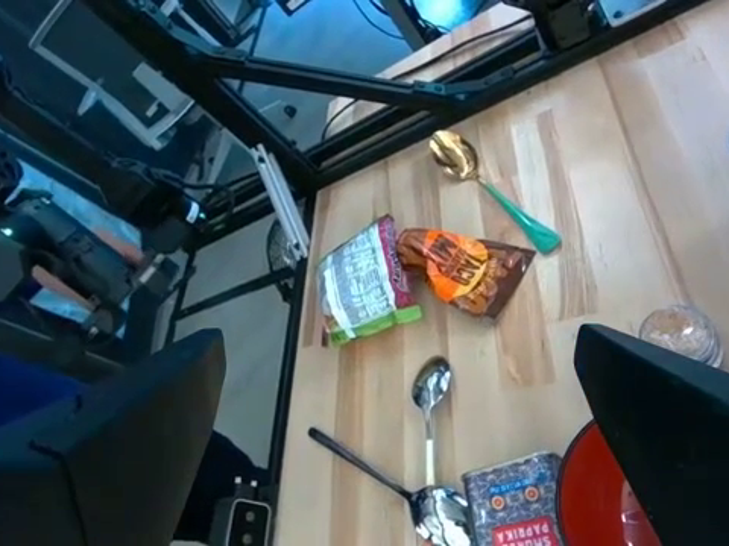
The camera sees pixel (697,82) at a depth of 41.6 cm.
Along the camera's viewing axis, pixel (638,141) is 42.3 cm out.
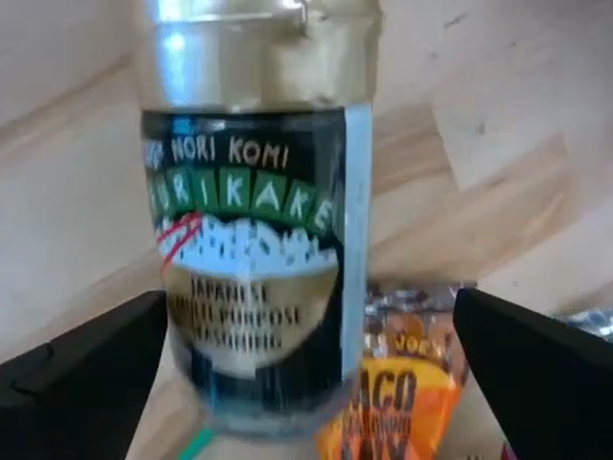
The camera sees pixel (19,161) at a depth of 11.8 cm.
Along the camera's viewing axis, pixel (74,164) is 12.3 cm out.
